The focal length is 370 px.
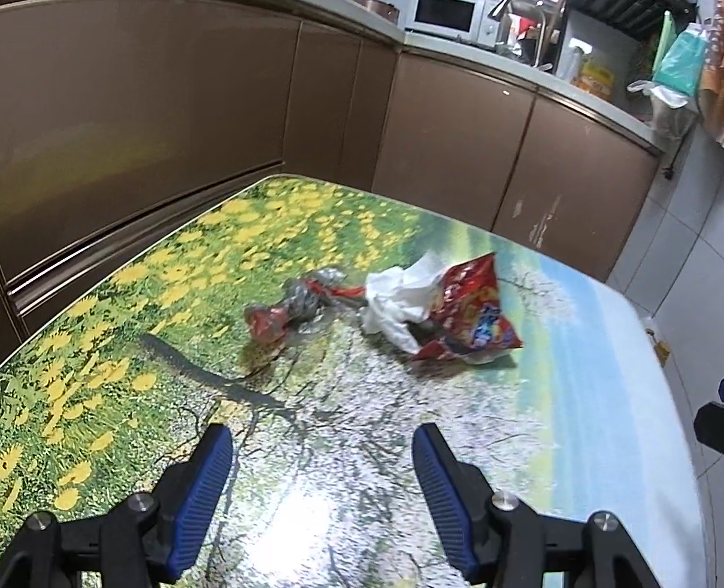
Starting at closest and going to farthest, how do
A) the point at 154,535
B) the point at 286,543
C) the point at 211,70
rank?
the point at 154,535, the point at 286,543, the point at 211,70

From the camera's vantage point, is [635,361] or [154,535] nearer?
[154,535]

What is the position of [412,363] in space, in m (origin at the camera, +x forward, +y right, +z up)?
(0.259, 0.036, -0.049)

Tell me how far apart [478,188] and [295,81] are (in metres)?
0.727

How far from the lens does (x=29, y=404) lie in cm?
15.3

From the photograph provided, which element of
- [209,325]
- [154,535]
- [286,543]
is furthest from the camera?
[209,325]

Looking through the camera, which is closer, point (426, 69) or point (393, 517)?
point (393, 517)

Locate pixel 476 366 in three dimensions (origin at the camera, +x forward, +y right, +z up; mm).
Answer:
(271, 89, -54)

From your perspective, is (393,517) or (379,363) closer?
(393,517)

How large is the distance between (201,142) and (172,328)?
0.362m

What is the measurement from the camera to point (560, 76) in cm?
122.0

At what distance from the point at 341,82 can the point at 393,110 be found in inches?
15.25

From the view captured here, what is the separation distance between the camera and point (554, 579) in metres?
0.138

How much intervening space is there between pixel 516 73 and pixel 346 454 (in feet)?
3.789

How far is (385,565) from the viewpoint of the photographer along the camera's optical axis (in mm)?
140

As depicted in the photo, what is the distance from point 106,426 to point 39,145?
0.302 metres

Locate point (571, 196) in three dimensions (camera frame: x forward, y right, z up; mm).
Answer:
(1018, 676, 327)

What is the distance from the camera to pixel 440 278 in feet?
0.840

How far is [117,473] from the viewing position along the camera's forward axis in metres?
0.142

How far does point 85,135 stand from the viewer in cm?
29.2

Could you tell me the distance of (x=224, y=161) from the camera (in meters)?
0.544

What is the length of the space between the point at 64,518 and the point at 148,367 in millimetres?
113

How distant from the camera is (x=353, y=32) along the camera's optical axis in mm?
719
